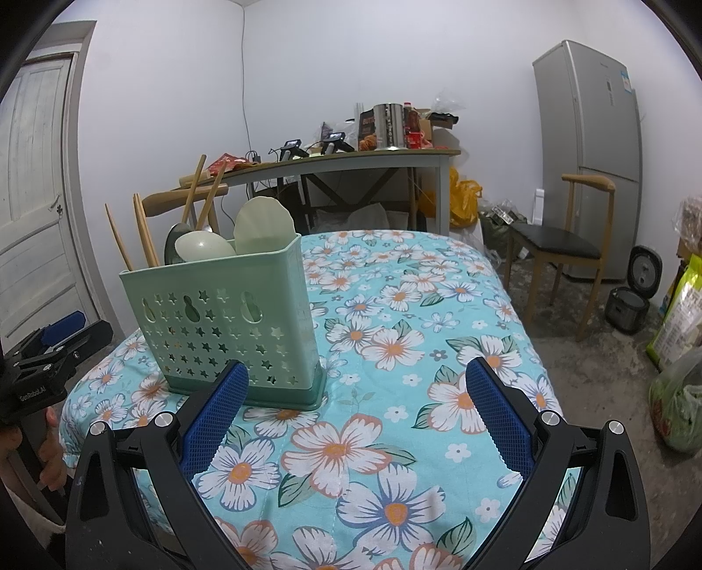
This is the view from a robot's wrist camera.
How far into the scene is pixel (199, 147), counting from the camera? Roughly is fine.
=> 159 cm or so.
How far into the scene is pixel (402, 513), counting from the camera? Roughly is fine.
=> 12 cm or so.
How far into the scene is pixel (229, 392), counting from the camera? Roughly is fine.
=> 9 cm or so.
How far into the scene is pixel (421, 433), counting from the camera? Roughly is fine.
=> 18 cm or so.
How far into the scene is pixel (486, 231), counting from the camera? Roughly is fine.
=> 165 cm or so.
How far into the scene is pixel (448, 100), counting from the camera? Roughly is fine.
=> 139 cm or so.
